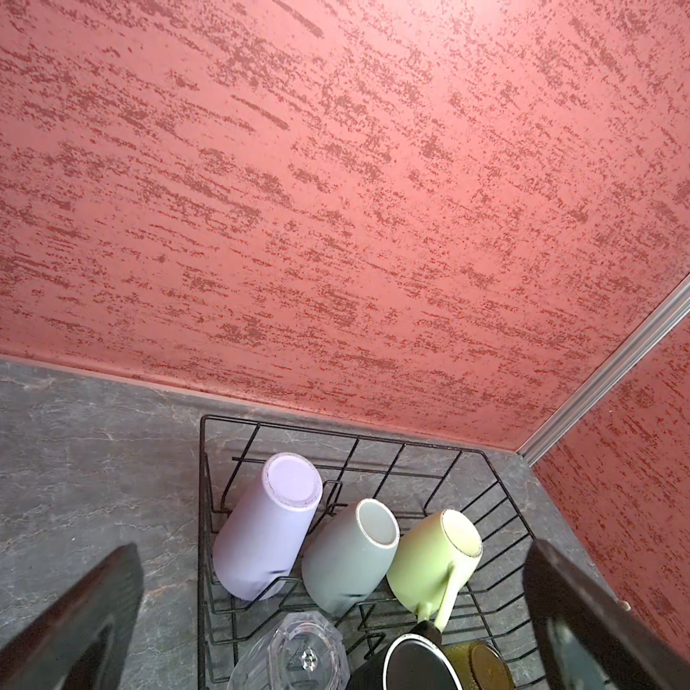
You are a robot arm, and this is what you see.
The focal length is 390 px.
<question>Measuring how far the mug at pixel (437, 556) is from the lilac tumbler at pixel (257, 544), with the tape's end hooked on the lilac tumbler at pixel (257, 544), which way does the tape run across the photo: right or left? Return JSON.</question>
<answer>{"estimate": "right"}</answer>
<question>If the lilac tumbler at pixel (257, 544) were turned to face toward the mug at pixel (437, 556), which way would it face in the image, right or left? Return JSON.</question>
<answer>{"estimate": "right"}</answer>
